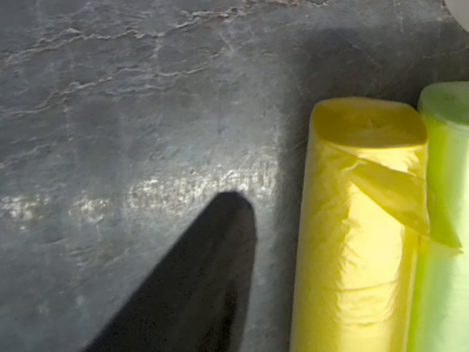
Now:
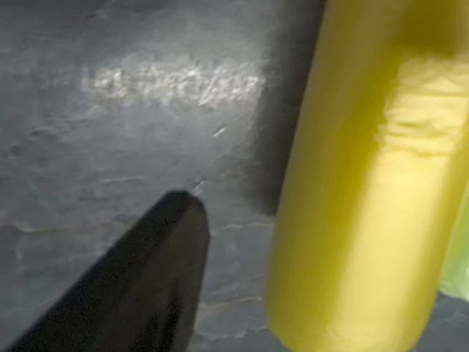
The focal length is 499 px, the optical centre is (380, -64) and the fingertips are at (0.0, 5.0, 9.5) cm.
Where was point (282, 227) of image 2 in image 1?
out of view
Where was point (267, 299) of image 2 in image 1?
out of view
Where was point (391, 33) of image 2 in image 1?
[335, 260]
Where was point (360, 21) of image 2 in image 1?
[316, 253]
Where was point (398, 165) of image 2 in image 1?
[353, 333]
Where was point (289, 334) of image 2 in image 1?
out of view
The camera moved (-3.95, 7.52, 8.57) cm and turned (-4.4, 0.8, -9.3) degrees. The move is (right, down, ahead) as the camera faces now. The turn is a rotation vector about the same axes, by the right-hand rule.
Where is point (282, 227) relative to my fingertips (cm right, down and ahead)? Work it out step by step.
Same point in image 1: out of view, so can't triangulate
Depth ≈ 13.2 cm
Right of the camera ≈ -2.6 cm
Down from the camera ≈ 7.2 cm
Offset = (right, down, depth) - fingertips = (-2.6, 7.2, 13.2) - (0.0, 5.0, 9.5) = (-2.6, 2.2, 3.7) cm
If I closed now, would that point be between the fingertips? no
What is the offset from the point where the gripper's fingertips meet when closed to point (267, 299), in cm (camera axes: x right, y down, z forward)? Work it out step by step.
Same point in image 1: out of view, so can't triangulate
Depth ≈ 13.5 cm
Right of the camera ≈ -3.1 cm
Down from the camera ≈ 9.2 cm
Offset = (right, down, depth) - fingertips = (-3.1, 9.2, 13.5) - (0.0, 5.0, 9.5) = (-3.1, 4.2, 4.0) cm
If I closed now, would that point be between the fingertips? no
